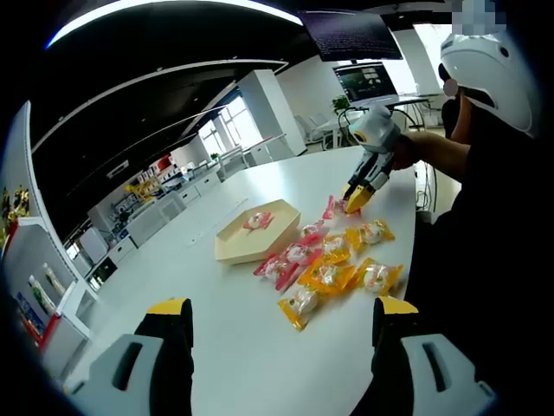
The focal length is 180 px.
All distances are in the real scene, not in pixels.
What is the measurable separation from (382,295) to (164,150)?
272.93 inches

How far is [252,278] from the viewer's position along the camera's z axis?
0.986ft

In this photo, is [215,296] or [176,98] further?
[176,98]

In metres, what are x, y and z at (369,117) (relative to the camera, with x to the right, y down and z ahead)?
(0.143, -0.155, 0.251)

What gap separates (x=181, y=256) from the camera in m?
0.489

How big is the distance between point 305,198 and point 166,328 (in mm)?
458

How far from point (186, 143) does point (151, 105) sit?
9.731 feet

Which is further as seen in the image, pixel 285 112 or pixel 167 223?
pixel 285 112

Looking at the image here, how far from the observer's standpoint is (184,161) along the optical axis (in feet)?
18.599

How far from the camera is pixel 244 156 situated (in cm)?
302.1

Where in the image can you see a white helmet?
(489, 74)

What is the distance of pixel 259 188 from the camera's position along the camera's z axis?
2.466 feet

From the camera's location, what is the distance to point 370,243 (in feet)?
0.833

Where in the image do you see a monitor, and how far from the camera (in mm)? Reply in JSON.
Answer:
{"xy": [368, 82], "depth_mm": 723}

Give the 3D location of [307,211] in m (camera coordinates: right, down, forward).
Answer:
(0.059, 0.001, 0.431)

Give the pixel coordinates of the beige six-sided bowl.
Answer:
(238, 251)

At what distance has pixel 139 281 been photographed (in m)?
0.456

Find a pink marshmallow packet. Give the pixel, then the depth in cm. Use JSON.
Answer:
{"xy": [331, 208], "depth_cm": 33.3}

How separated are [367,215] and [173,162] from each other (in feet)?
22.854

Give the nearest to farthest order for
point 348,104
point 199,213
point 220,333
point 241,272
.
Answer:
point 220,333 → point 241,272 → point 199,213 → point 348,104

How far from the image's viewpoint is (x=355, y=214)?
0.340 m
